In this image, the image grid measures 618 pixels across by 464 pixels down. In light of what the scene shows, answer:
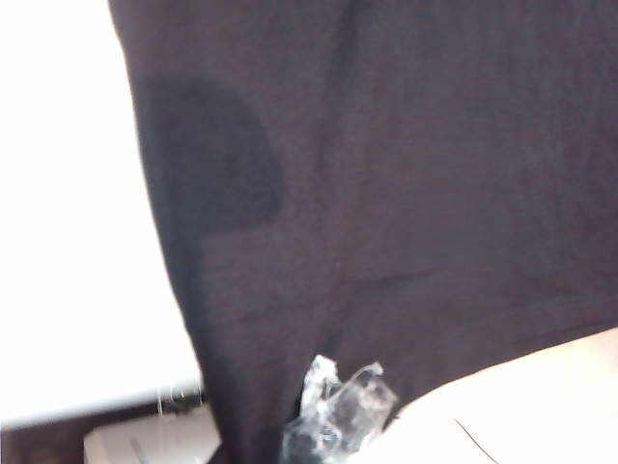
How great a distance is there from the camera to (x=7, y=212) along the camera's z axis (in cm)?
12.7

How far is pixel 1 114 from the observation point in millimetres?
124
